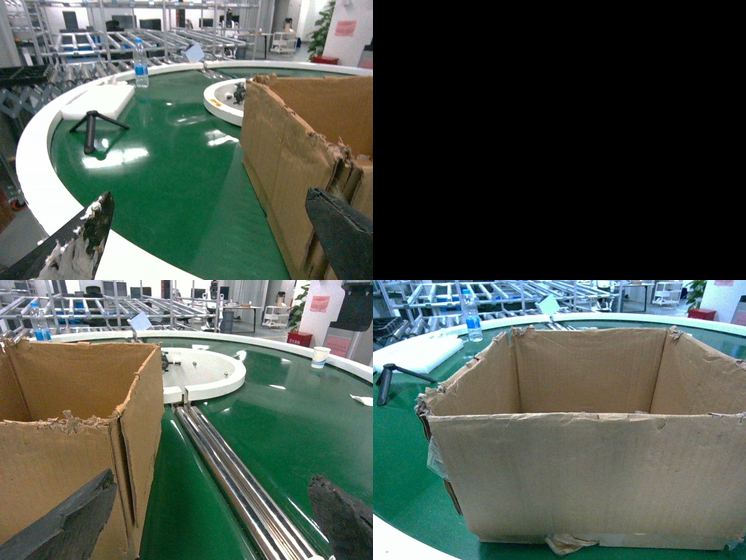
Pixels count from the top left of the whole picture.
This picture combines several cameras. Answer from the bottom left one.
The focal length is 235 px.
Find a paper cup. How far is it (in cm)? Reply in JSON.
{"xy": [318, 356], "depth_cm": 106.9}
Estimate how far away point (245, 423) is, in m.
0.623
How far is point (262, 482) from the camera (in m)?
0.424
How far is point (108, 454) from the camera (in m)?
0.184
